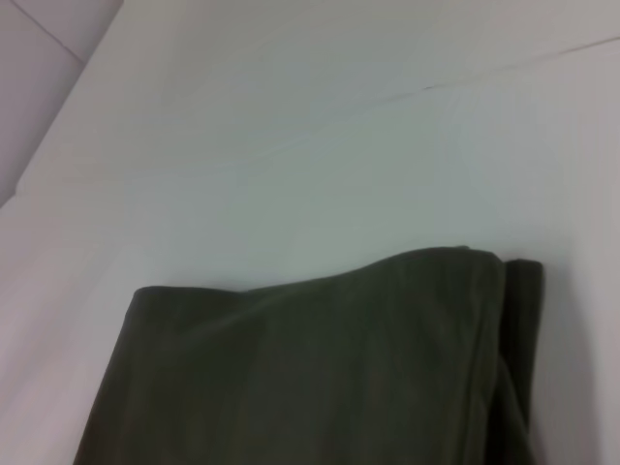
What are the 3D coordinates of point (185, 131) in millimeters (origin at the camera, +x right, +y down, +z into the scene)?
(-118, -95, 535)

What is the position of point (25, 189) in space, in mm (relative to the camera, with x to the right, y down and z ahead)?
(-352, -56, 720)

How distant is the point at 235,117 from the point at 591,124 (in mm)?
295

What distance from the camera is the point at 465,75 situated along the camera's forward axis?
13.73 inches

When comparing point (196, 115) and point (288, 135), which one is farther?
point (196, 115)

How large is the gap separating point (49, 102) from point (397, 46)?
1.950 ft

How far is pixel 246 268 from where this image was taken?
1.222ft

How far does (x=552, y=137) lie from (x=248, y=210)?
203mm

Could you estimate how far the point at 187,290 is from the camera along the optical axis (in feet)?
1.240

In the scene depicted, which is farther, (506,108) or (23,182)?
(23,182)

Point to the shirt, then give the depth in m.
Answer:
(320, 379), 0.272 m

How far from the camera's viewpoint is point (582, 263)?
0.792ft

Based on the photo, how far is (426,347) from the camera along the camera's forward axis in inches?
9.61

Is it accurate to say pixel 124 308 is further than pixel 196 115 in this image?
No

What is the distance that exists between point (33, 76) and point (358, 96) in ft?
1.923

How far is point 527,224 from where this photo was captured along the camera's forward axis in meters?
0.267

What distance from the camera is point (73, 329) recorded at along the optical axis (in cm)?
46.6

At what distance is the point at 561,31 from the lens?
321 mm
